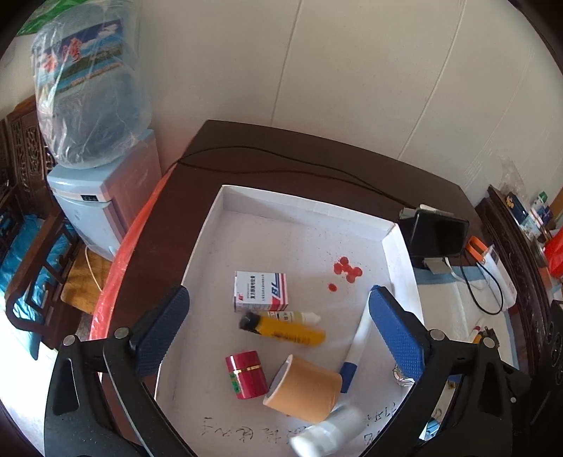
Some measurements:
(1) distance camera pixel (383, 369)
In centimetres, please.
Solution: 18.3 centimetres
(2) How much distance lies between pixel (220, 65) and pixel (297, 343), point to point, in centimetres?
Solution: 55.2 centimetres
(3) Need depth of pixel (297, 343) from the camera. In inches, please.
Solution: 7.6 inches
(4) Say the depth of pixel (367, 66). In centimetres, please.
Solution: 36.9 centimetres
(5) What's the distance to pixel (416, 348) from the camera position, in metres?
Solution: 0.059 metres
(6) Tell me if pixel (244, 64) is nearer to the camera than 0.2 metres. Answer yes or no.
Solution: no
